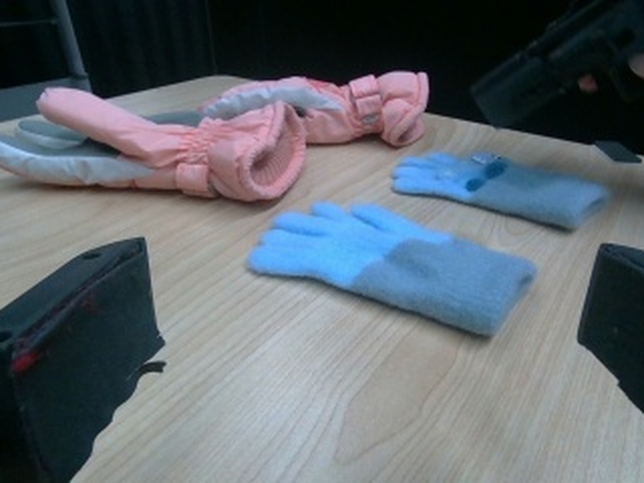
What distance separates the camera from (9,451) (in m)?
0.061

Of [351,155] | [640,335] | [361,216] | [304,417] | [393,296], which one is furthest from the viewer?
[351,155]

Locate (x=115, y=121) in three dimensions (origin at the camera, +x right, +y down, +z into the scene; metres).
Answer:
(-0.131, -0.076, 0.278)

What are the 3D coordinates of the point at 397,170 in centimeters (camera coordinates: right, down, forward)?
(5.4, -5.1, 31.1)

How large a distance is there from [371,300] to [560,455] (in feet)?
0.308

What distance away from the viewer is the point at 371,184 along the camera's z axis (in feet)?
1.022

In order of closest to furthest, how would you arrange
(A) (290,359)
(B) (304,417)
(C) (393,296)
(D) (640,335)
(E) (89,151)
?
1. (D) (640,335)
2. (B) (304,417)
3. (A) (290,359)
4. (C) (393,296)
5. (E) (89,151)

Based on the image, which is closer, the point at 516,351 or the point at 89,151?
the point at 516,351

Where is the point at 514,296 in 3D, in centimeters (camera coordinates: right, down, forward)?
(8.3, 2.4, 18.8)

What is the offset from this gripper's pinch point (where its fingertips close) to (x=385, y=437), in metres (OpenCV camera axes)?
(0.010, 0.057, 0.030)

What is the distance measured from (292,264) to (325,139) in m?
0.183

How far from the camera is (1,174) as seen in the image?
0.327 m

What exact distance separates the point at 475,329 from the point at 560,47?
0.550ft

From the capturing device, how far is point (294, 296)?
0.206 meters

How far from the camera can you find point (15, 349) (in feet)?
0.189

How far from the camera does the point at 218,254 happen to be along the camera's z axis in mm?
235

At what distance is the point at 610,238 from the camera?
251 mm

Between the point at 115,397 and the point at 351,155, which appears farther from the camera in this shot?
the point at 351,155

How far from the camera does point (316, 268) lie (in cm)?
21.1

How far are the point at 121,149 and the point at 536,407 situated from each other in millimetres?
266

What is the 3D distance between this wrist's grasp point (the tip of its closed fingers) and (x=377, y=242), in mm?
112

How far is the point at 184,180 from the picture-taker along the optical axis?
0.276 meters

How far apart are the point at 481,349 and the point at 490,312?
15mm

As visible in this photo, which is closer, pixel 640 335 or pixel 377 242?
pixel 640 335

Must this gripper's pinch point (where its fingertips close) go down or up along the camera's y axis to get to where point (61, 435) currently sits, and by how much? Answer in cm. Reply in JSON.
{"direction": "down", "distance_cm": 2.2}

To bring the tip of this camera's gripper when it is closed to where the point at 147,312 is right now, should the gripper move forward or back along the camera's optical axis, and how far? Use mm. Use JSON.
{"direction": "back", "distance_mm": 22}
